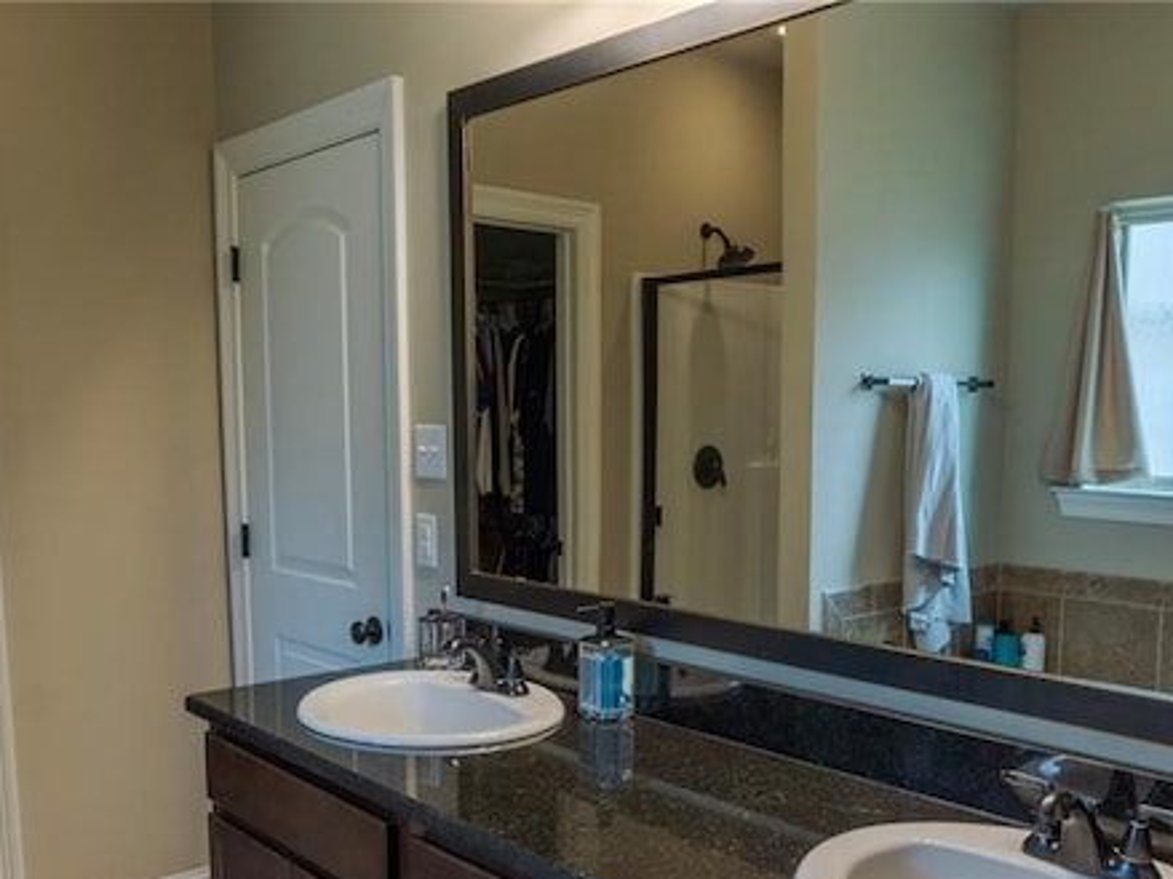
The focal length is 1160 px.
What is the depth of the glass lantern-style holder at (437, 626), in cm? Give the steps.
Endpoints: (446, 585), (445, 667)
Real size ≈ 16.7 cm
Size in pixels = √((446 − 445)² + (667 − 585)²) = 82 px
Depth = focal length × real size / size in pixels = 1160 × 16.7 / 82 = 236.2 cm
